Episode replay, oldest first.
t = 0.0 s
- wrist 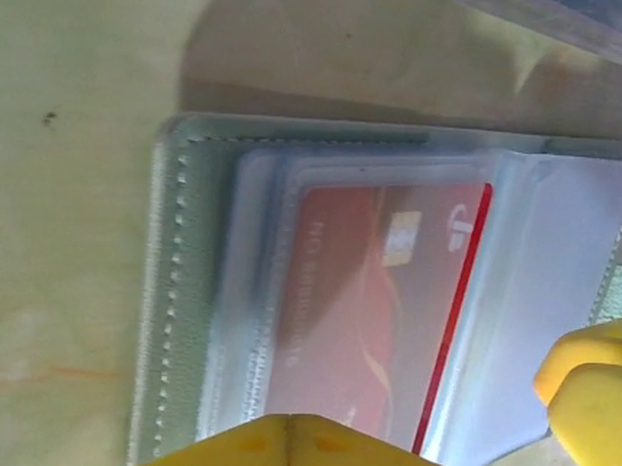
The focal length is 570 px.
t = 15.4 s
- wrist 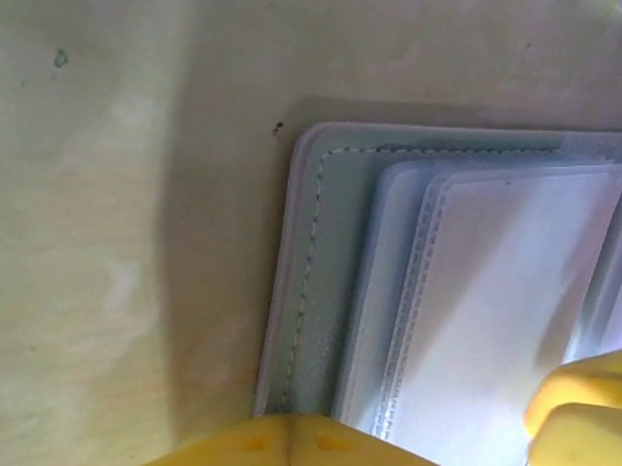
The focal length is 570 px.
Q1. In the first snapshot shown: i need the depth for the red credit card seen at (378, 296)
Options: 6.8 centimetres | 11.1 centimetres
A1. 11.1 centimetres

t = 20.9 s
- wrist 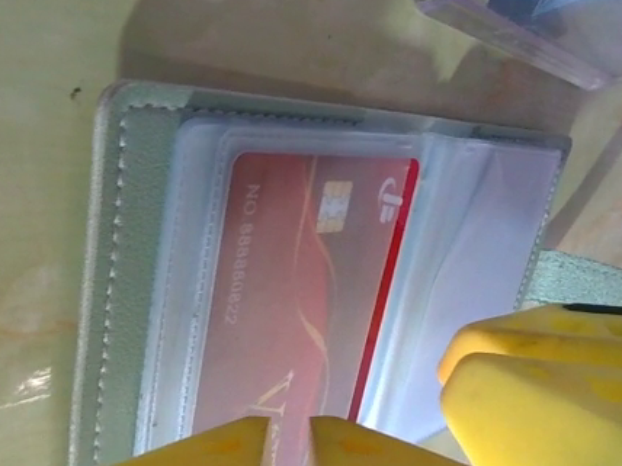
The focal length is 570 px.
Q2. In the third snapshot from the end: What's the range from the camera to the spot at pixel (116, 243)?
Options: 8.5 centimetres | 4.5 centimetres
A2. 8.5 centimetres

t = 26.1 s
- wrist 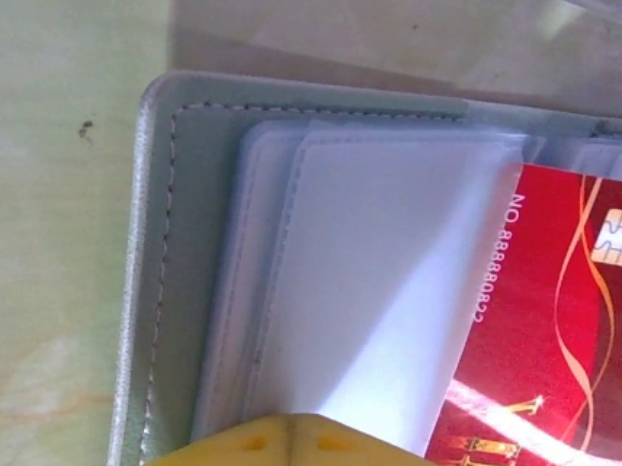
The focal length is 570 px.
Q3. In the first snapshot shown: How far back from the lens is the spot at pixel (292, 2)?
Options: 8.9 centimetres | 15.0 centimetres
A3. 8.9 centimetres

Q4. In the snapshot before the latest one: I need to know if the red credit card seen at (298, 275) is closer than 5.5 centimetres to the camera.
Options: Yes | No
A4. No

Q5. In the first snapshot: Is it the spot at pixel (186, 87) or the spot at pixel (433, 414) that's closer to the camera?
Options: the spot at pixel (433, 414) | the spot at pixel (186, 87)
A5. the spot at pixel (186, 87)

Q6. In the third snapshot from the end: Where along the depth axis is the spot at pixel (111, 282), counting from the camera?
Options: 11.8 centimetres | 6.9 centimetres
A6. 6.9 centimetres

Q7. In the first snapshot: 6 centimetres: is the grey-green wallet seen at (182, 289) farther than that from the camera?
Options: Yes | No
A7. Yes

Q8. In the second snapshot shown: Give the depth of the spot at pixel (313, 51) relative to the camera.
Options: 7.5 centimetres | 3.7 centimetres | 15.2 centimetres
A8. 7.5 centimetres

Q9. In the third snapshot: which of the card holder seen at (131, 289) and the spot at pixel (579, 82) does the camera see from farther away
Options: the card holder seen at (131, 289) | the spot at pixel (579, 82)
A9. the spot at pixel (579, 82)

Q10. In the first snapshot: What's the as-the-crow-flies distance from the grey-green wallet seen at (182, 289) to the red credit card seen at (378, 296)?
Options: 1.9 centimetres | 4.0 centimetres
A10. 4.0 centimetres

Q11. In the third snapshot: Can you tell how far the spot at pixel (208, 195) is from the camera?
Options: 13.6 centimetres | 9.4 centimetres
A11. 9.4 centimetres

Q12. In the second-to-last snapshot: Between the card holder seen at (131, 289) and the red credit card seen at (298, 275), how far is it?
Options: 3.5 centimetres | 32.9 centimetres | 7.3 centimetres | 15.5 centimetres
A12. 3.5 centimetres

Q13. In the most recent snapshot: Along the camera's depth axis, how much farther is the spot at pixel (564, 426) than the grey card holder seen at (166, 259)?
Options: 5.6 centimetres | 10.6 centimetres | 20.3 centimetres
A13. 5.6 centimetres

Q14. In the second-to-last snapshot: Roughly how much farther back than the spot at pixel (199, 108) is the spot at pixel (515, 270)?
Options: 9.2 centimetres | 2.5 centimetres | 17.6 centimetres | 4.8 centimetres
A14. 9.2 centimetres

